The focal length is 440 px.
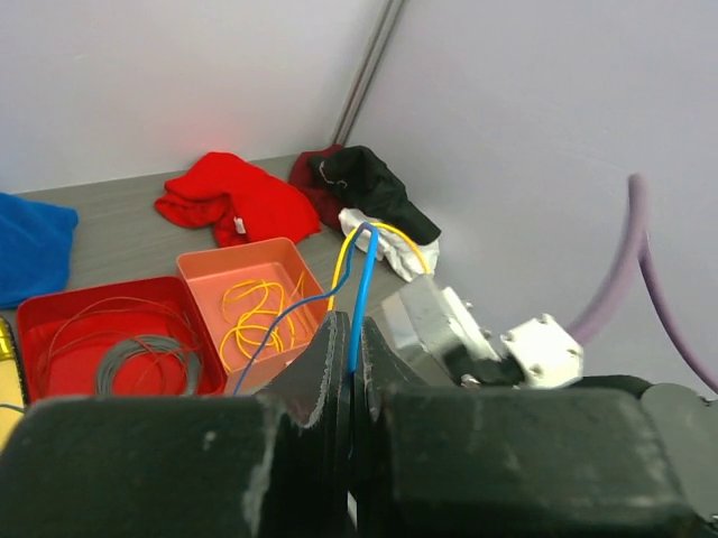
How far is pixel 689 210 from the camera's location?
0.579 m

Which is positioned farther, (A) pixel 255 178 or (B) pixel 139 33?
(A) pixel 255 178

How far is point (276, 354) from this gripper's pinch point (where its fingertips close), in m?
0.424

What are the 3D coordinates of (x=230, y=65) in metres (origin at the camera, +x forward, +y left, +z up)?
(0.709, 0.210, 0.334)

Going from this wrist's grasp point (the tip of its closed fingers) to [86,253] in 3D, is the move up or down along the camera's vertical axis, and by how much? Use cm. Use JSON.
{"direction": "up", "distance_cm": 4.3}

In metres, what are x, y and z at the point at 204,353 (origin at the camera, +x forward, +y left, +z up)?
(0.556, 0.197, -0.104)

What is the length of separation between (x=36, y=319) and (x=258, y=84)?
0.507 m

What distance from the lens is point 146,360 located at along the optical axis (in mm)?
550

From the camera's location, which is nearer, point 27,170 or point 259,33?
point 27,170

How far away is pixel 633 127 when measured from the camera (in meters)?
0.600

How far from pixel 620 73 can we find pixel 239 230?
598 millimetres

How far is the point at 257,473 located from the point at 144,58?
0.729 meters

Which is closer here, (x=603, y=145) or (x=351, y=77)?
(x=603, y=145)

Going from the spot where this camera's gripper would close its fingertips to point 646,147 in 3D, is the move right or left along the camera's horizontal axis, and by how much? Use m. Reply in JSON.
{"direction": "right", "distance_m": 0.394}

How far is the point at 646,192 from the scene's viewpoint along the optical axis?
593mm

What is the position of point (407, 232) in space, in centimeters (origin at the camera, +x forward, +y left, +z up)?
(77.8, -8.4, 6.8)

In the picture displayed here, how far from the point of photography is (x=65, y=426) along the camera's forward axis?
32 mm

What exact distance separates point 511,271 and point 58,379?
27.35 inches

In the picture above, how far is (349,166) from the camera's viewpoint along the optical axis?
781 millimetres

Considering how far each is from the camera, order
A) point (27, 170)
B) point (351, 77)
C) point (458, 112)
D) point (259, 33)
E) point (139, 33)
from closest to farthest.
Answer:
point (139, 33), point (27, 170), point (259, 33), point (458, 112), point (351, 77)

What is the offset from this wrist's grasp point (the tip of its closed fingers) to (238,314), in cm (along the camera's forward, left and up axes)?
(49.6, 17.5, -4.5)

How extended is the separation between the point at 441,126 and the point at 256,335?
1.661ft

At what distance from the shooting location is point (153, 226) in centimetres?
69.5

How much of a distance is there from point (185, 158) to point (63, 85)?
9.18 inches

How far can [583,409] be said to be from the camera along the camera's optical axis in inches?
1.31

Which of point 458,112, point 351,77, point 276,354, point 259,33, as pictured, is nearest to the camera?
point 276,354

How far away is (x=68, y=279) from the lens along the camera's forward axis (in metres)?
0.583
